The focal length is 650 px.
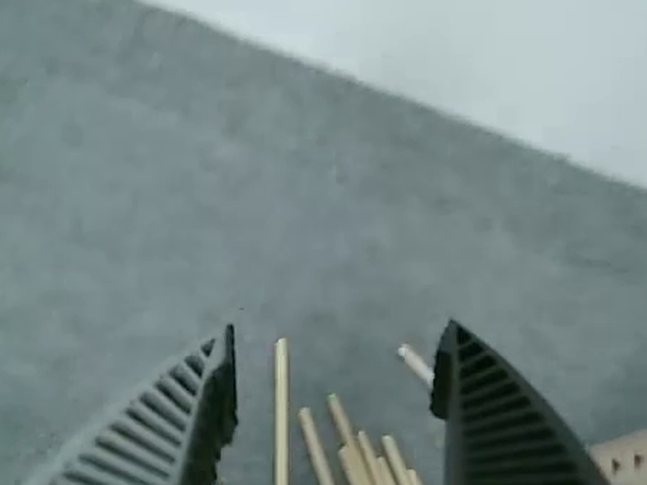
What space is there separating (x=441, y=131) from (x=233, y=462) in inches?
9.84

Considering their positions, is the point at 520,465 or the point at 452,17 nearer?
the point at 520,465

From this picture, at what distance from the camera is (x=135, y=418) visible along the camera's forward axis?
10.0 centimetres

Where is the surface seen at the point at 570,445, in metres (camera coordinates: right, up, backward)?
(0.035, -0.029, -0.096)

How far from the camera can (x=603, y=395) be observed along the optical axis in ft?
1.360

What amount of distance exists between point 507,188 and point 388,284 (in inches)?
4.66

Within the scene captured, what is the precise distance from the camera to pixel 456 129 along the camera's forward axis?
0.443 meters

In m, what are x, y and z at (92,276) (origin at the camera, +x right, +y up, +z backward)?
(-0.116, -0.017, -0.321)

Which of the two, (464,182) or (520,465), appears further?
(464,182)

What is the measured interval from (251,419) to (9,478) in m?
0.112

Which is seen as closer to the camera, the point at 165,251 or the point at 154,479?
the point at 154,479

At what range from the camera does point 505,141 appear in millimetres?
455

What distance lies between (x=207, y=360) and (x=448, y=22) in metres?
0.381

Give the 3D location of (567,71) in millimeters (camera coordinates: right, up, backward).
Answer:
(170, 120, -469)

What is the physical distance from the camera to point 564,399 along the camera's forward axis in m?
0.402

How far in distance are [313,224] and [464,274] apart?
0.325 feet

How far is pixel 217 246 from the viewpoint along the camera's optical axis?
353mm

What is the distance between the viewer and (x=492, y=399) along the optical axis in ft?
0.354

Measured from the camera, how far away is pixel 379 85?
1.572 ft

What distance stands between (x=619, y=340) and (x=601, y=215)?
86mm

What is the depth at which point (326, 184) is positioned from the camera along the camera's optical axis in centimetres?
39.1
